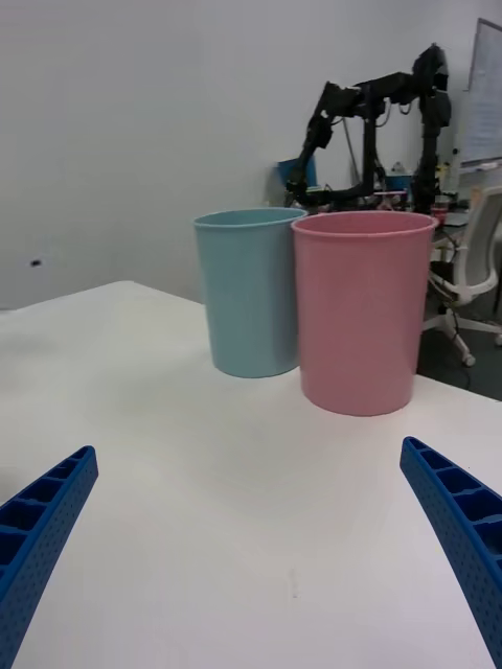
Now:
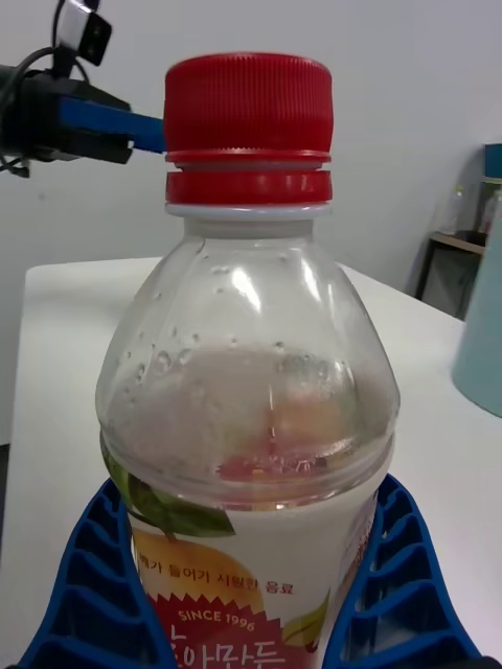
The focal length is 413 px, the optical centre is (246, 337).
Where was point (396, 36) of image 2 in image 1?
[177, 87]
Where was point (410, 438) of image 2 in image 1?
[170, 404]
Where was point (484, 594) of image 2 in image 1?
[187, 473]
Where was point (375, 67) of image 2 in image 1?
[166, 114]
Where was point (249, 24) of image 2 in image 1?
[38, 93]
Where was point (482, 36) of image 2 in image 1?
[249, 81]
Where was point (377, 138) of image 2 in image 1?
[184, 171]
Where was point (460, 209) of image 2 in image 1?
hidden
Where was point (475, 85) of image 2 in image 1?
[255, 117]
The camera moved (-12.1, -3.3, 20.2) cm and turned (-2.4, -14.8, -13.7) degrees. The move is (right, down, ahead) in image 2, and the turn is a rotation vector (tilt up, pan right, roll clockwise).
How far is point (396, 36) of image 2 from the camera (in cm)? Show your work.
Same point in image 1: (177, 87)
Lens distortion: too large to triangulate
Depth by eye: about 139.6 cm
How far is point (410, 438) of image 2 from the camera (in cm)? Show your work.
Same point in image 1: (170, 404)
Lens distortion: small
Without the rotation = (170, 404) rotated by (2.4, 14.8, 13.7) degrees = (265, 379)
Parallax in x = 265 - 410 = -145 px
Pixels from centre = 265 - 246 = 19 px
Depth = (focal length * move right - pixels from centre * move ahead) / parallax = (413 * (-12.1) - 19 * 20.2) / (-145) = (-4997.3 - 383.8) / (-145) = -5381.1 / (-145) = 37.1 cm
